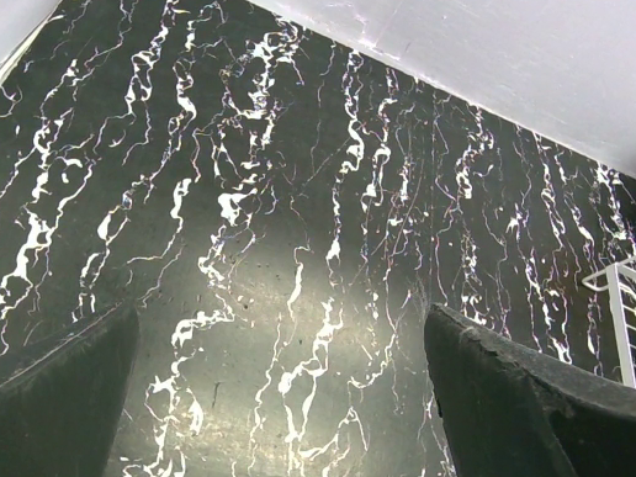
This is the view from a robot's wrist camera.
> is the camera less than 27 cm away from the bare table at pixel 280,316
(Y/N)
N
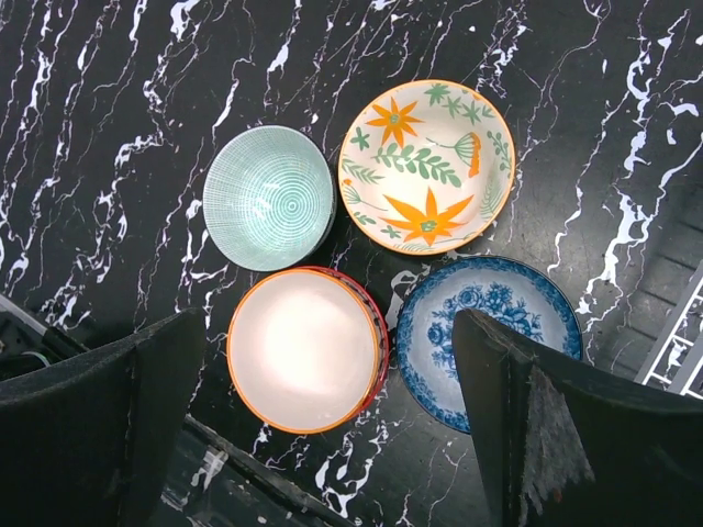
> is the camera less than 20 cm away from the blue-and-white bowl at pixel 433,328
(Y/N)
N
